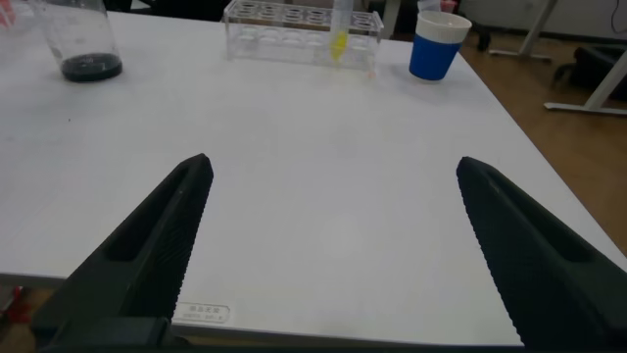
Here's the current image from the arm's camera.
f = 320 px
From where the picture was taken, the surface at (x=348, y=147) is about 37.0 cm away.
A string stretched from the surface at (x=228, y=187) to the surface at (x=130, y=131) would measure 14.6 cm.
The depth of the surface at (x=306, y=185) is 31.8 cm.
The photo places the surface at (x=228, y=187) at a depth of 30.7 cm.
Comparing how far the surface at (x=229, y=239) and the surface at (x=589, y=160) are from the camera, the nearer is the surface at (x=229, y=239).
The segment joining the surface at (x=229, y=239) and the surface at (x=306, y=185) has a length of 9.3 cm.
